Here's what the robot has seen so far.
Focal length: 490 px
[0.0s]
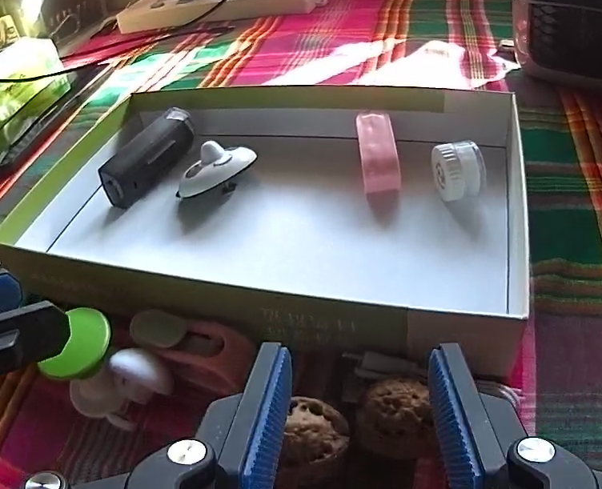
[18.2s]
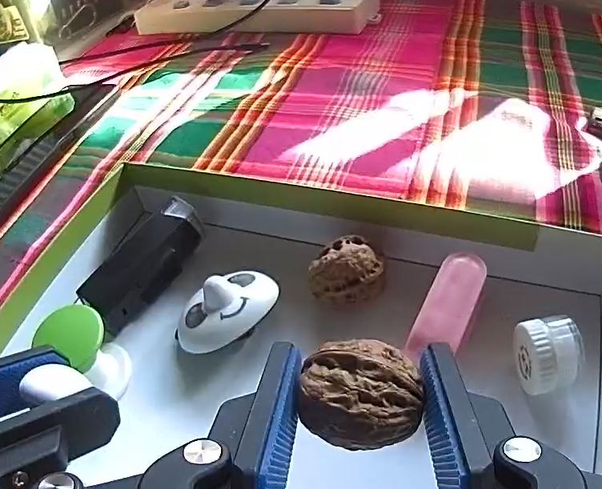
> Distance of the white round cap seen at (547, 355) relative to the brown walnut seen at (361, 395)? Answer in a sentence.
The distance is about 7.9 cm.
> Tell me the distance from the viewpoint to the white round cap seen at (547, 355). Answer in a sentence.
The depth is 14.4 cm.
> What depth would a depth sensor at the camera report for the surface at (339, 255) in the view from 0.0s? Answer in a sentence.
Its depth is about 21.6 cm.
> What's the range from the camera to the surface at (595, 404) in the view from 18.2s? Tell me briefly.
15.1 cm from the camera.
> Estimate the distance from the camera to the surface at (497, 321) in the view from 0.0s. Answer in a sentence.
The depth is 13.9 cm.
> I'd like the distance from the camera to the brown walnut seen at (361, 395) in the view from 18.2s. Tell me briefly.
Somewhere near 10.2 cm.
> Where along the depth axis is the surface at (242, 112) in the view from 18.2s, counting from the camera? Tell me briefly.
Somewhere near 32.2 cm.
